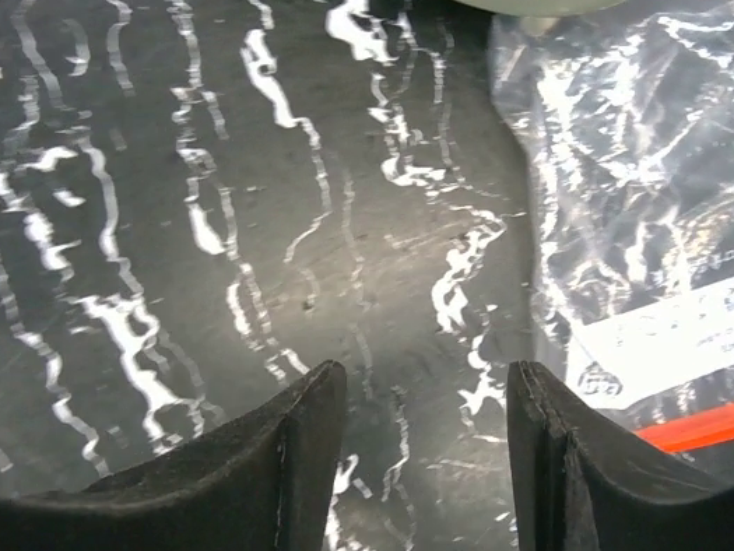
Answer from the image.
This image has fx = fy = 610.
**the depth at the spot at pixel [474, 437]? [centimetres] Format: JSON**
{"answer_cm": 30.4}

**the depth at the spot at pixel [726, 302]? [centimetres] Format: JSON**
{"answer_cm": 31.3}

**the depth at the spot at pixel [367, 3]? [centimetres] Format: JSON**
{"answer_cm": 32.3}

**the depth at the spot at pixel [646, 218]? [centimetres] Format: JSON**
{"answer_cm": 31.6}

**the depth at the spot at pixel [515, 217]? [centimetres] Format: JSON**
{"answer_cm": 31.5}

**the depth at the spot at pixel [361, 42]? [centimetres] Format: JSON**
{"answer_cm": 32.1}

